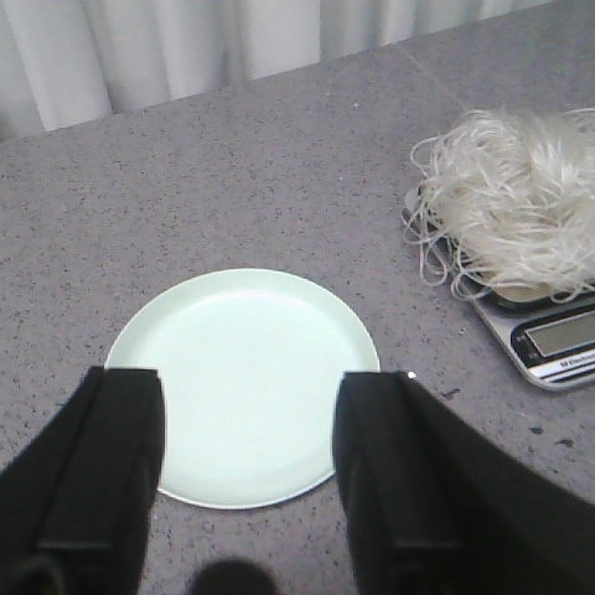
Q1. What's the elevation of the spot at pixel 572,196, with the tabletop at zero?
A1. About 8.7 cm

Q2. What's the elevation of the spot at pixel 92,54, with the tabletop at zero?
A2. About 6.0 cm

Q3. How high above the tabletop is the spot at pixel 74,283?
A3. About 0.0 cm

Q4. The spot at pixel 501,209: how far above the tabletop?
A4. About 7.7 cm

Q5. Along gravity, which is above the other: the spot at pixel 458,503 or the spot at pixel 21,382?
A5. The spot at pixel 458,503

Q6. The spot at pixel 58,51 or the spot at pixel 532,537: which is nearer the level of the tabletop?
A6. The spot at pixel 58,51

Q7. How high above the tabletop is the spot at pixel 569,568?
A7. About 28.9 cm

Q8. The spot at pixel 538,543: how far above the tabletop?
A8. About 28.7 cm

